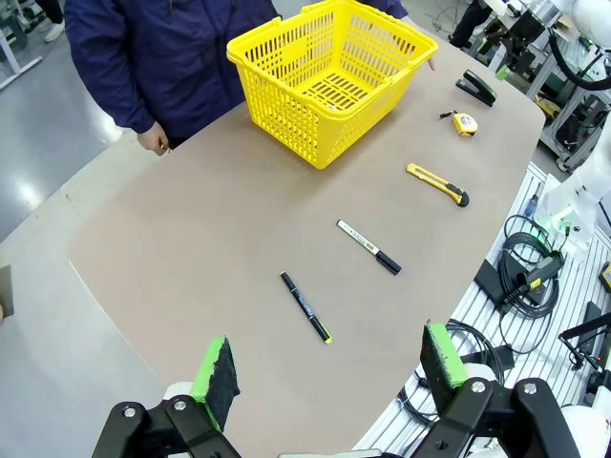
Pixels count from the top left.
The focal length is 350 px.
closer to viewer the surface at 131,277 vs the surface at 417,53:
The surface at 131,277
point-to-point distance the surface at 375,375–the surface at 410,206:
0.319 m
which farther the surface at 410,206 vs the surface at 314,404:
The surface at 410,206
depth of the surface at 375,375:
0.494 m
straight-line distance the surface at 417,53 to the surface at 180,204:
0.561 m
the surface at 180,204 distance from viewpoint:
0.593 m
